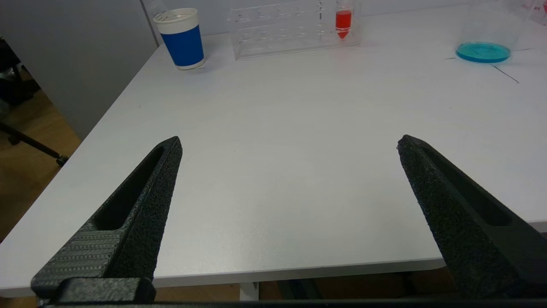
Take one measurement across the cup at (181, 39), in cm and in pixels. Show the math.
Real span ≈ 6.7 cm
Opposite edges: (164, 42), (200, 36)
Span in pixels = √((200 − 164)² + (42 − 36)²) = 36 px
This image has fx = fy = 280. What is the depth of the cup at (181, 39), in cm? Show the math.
Depth = focal length × real span / span in pixels = 280 × 6.7 / 36 = 52.1 cm
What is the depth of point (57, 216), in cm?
28.8
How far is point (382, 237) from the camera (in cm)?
22.6
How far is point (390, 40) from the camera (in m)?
0.520
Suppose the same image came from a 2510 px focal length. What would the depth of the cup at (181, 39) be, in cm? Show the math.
Depth = focal length × real span / span in pixels = 2510 × 6.7 / 36 = 467.1 cm
